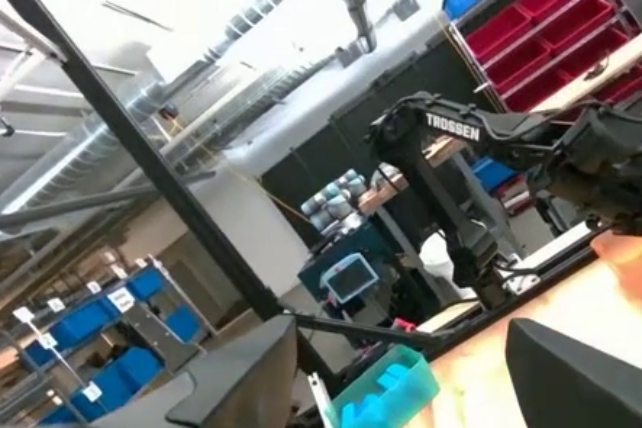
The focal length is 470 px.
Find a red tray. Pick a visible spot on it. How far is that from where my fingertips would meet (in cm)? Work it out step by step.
Where the fingertips would meet: pixel (408, 331), depth ≈ 10.9 cm
Red tray: pixel (494, 36), depth ≈ 402.4 cm
Ahead = object depth - fingertip depth = 402.4 - 10.9 = 391.5 cm
Right of the fingertips ≈ 113.2 cm
Down from the fingertips ≈ -187.1 cm
Straight-line distance = √(ahead² + right² + down²) = √(391.5² + 113.2² + (-187.1)²) = 448.4 cm
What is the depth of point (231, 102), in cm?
477.7
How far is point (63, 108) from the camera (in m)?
3.782
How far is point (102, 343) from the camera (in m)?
3.751
